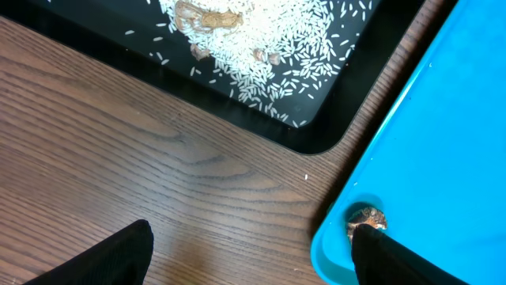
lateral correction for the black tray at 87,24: Left.
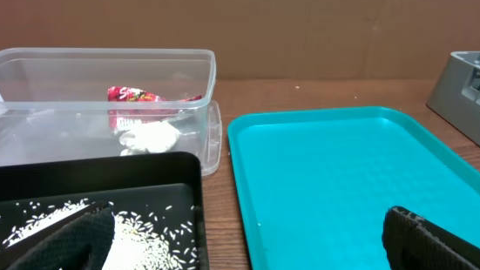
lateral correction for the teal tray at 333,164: Right.
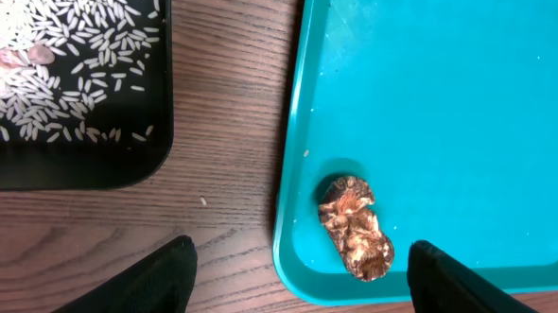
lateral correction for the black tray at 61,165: Left.
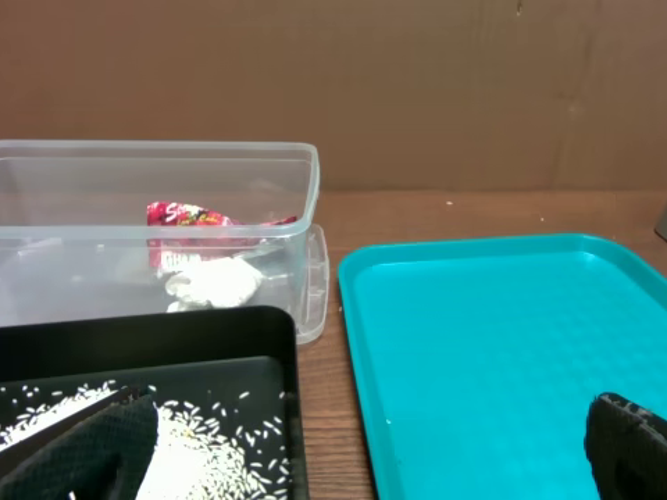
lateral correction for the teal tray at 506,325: Right.
